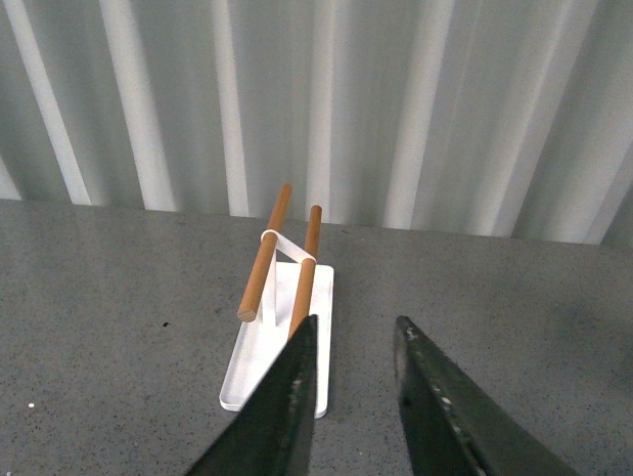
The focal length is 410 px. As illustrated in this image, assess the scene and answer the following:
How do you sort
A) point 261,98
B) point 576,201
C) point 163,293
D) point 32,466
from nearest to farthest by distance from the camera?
point 32,466
point 163,293
point 261,98
point 576,201

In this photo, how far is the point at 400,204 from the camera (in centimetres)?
70.1

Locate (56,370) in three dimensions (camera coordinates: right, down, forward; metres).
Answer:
(-0.273, 0.139, 0.421)

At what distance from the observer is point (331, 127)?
625 mm

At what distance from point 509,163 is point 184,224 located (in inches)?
21.37

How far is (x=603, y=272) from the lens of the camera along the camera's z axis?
64.0cm

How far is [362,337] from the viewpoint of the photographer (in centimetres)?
48.7

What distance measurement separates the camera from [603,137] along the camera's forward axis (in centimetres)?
62.6

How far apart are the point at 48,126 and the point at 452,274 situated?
677 millimetres

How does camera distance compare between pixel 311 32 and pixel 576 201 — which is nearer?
pixel 311 32

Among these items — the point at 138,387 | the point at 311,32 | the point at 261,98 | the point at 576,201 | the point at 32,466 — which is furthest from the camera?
the point at 576,201

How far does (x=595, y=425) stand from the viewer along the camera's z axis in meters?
0.400

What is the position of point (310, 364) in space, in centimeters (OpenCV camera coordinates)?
(-0.1, 2.5, 8.0)

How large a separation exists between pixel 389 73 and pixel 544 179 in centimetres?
32.2

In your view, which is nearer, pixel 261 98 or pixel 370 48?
pixel 370 48

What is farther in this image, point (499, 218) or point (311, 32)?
point (499, 218)

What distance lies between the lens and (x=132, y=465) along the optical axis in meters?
0.340

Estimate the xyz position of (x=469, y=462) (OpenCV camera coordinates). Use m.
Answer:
(0.023, 0.034, 0.061)

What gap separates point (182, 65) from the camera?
2.040 feet

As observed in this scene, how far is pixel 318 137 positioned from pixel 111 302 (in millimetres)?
382

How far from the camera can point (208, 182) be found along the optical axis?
0.732 m

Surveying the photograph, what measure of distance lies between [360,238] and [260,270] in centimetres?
35.6

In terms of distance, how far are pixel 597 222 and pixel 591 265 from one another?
0.088 meters
